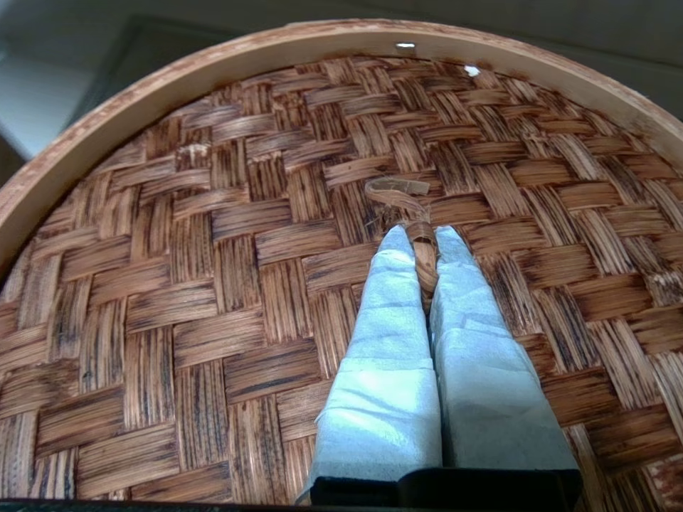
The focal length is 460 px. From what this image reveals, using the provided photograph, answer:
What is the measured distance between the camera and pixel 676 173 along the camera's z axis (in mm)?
152

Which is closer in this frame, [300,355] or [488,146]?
[300,355]

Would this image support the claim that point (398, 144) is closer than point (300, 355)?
No

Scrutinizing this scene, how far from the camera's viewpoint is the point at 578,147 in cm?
16.1

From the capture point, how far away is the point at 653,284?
5.12 inches

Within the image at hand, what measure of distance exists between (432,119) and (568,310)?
85mm

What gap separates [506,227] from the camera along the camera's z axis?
14.2 centimetres

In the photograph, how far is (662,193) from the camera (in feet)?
0.486

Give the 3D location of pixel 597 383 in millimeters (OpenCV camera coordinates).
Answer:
(67, 33, 114)

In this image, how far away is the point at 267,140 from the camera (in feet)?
0.550

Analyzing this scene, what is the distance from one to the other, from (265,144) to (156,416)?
95 millimetres

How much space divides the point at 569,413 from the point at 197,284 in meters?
0.106

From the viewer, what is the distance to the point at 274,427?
0.112m

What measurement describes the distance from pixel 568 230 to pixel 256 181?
102 mm

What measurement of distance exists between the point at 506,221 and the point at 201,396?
102 mm

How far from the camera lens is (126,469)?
11.6 centimetres

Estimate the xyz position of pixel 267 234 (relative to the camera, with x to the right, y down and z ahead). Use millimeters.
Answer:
(-22, -7, 144)

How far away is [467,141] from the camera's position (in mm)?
164

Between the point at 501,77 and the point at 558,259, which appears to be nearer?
the point at 558,259

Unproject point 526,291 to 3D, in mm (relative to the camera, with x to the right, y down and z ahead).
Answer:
(54, 10, 130)

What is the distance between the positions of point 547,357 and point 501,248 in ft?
0.116
